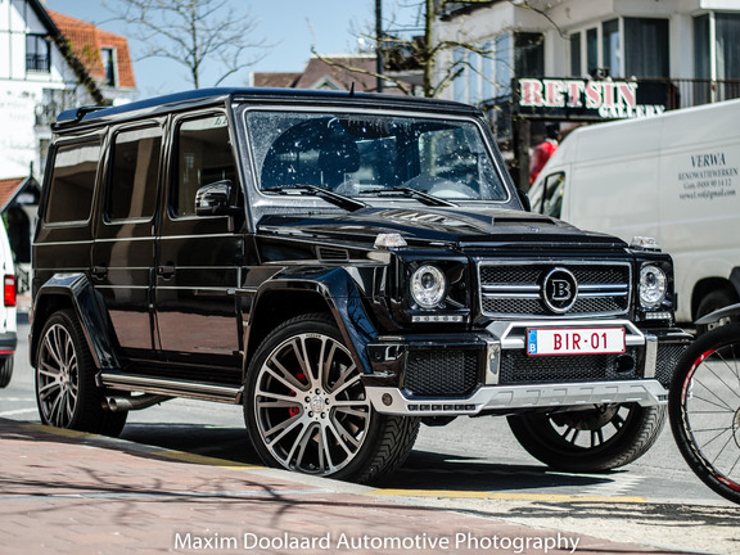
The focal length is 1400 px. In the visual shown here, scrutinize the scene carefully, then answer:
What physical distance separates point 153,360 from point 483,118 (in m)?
2.60

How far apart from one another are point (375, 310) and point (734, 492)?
1817mm

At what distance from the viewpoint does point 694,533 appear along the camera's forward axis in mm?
5631

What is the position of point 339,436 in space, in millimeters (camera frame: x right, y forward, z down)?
(-147, 6825, 771)

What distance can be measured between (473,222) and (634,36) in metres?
27.8

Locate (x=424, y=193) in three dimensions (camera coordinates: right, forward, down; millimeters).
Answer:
(317, 8163, -489)

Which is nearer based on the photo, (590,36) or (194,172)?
(194,172)

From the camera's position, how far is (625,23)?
110ft

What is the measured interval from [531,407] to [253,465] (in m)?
1.65

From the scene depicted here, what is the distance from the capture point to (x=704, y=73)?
33.1m

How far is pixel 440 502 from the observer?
254 inches

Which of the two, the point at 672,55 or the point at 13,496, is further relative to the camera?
the point at 672,55

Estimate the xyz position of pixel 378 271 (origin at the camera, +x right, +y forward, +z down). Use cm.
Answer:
(4, 662, -3)

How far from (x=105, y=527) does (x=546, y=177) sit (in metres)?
14.3

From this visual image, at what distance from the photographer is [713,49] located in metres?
32.9

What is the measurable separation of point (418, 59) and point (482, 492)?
16.2 metres

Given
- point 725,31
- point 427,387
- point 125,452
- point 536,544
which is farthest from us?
point 725,31

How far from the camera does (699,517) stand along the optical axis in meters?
6.11

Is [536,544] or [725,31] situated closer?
[536,544]

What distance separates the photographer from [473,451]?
911cm

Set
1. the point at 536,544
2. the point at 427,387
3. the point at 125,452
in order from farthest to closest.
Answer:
the point at 125,452, the point at 427,387, the point at 536,544

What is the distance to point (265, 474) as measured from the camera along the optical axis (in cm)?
673

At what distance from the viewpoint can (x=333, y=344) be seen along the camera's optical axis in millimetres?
6806
